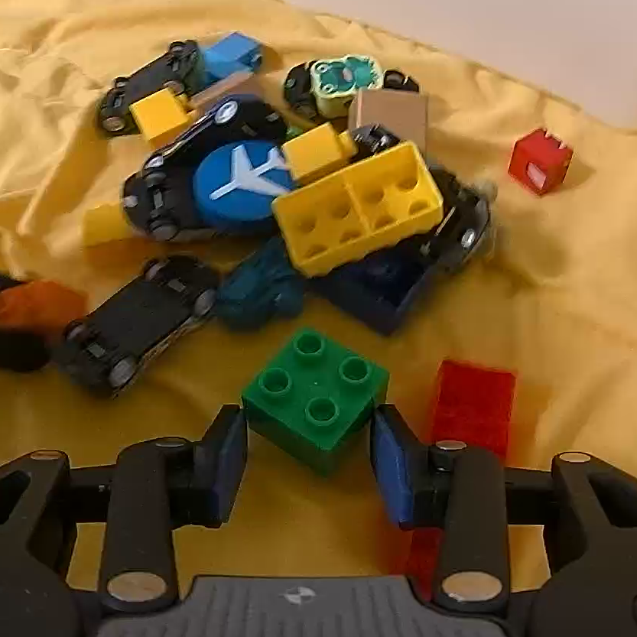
Moving at the same steady speed straight from the camera, which could the gripper reach first, the green block @ column 313, row 399 or the small yellow block @ column 160, row 116? Answer in JSON.
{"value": "the green block"}
When handing tools across in bottom-to-top image order, which of the green block @ column 313, row 399 or the small yellow block @ column 160, row 116 passes over last? Answer in JSON.
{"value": "the small yellow block"}
If a cloth were dragged sideways across the view toward the right, which would be the final one it met, the small yellow block @ column 160, row 116 or the green block @ column 313, row 399? Answer in JSON.
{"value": "the green block"}
Seen from the camera, does reaching the green block @ column 313, row 399 from its right put the hand between the small yellow block @ column 160, row 116 and the green block @ column 313, row 399? Answer in JSON.
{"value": "no"}
